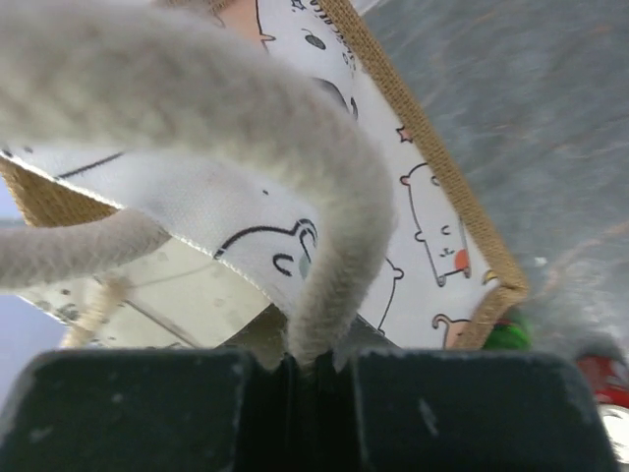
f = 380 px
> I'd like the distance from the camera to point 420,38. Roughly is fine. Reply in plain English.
Point 420,38 is at a depth of 0.49 meters.
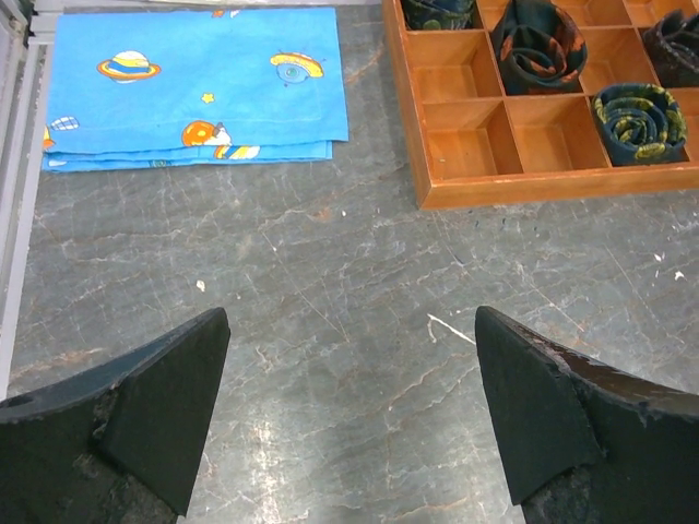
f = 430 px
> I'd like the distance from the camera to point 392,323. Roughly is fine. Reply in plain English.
Point 392,323 is at a depth of 0.37 meters.
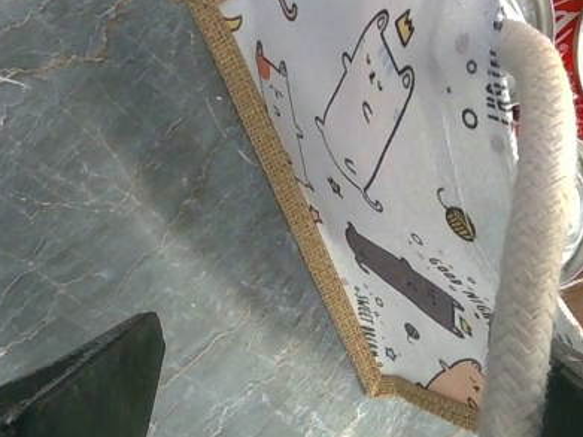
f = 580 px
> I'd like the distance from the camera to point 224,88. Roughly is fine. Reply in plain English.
Point 224,88 is at a depth of 0.26 meters.
